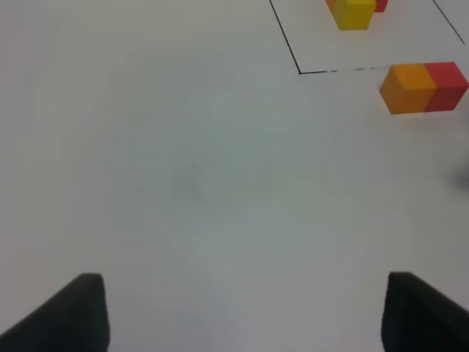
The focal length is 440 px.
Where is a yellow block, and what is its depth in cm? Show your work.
Location: (352, 14)
Edge pixels: (333, 15), (372, 15)
Size in pixels = 372 - 333 = 39 px
Real size ≈ 5.2 cm
Depth = focal length * real size / size in pixels = 440 * 5.2 / 39 = 58.7 cm
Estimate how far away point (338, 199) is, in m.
0.430
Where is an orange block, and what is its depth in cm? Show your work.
Location: (407, 89)
Edge pixels: (380, 90), (436, 86)
Size in pixels = sqrt((436 - 380)^2 + (90 - 86)^2) = 56 px
Real size ≈ 6.3 cm
Depth = focal length * real size / size in pixels = 440 * 6.3 / 56 = 49.5 cm
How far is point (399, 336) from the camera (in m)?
0.107
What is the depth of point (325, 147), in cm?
47.0
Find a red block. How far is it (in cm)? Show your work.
Location: (451, 83)
Edge pixels: (447, 62), (447, 110)
Size in pixels = 110 - 62 = 48 px
Real size ≈ 5.3 cm
Depth = focal length * real size / size in pixels = 440 * 5.3 / 48 = 48.6 cm
